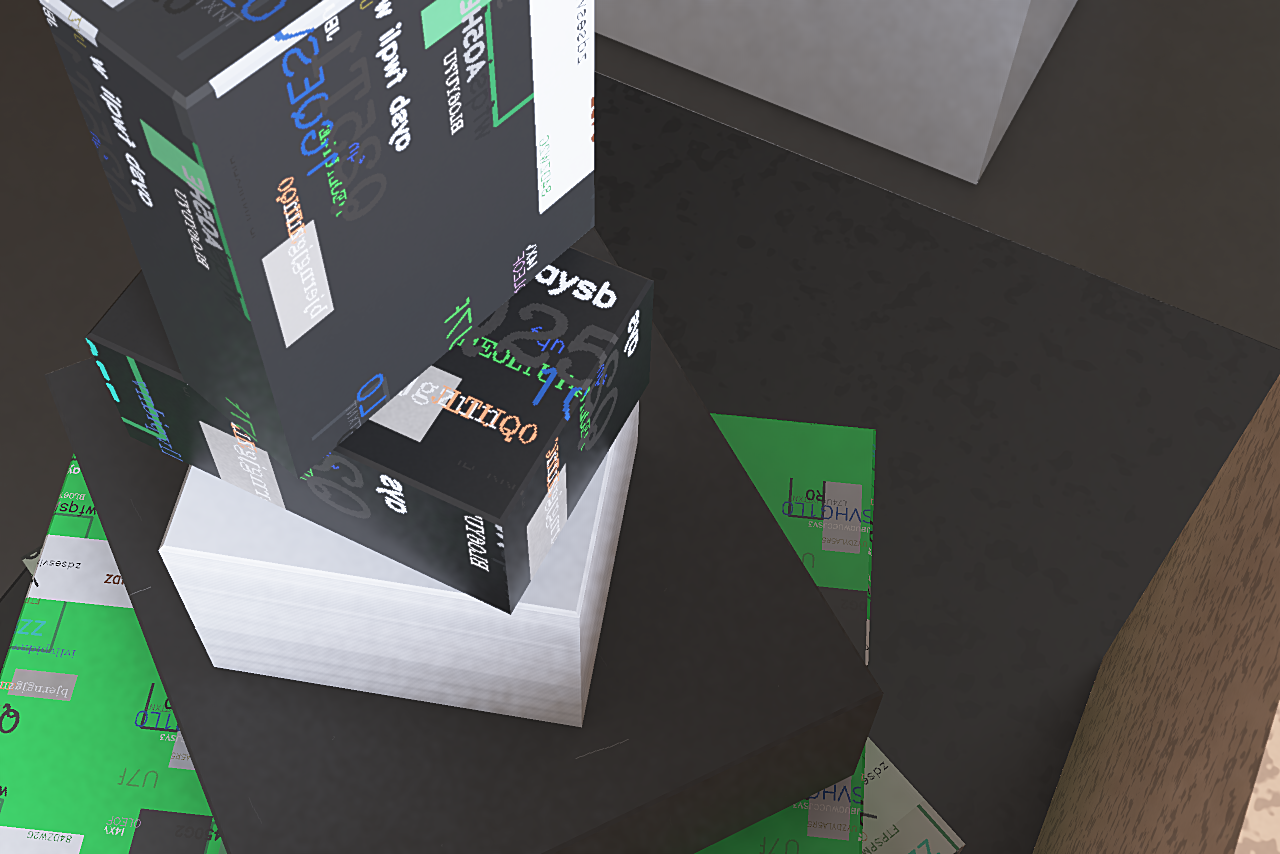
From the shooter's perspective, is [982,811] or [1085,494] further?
[1085,494]

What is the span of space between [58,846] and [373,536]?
138mm

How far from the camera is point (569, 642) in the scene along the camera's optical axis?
1.003 ft

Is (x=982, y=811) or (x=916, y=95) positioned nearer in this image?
(x=982, y=811)

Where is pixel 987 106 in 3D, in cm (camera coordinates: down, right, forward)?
(-31.3, 34.0, 163.1)

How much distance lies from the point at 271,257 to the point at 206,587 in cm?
10.5

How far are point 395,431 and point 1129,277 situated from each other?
4.914 feet

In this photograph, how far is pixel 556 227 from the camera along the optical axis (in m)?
0.287

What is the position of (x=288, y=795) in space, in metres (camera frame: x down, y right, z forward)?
(0.073, -0.070, 0.332)

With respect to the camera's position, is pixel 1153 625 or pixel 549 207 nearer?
pixel 549 207

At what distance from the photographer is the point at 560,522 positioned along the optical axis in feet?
0.987

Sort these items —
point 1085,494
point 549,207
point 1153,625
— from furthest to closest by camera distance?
point 1085,494 > point 1153,625 > point 549,207

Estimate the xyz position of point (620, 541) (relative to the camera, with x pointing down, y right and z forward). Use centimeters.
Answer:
(2.5, -0.4, 36.4)

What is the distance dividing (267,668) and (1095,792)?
0.569 ft

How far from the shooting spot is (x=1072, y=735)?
1.437 feet

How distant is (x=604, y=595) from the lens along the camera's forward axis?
34.7cm

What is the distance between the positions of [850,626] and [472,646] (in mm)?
126

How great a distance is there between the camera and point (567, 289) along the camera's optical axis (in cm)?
29.1

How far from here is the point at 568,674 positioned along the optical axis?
0.318m

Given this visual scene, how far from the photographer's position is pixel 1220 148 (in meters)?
1.761

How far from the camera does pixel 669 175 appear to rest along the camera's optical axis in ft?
1.760

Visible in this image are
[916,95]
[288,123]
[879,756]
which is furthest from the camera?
[916,95]
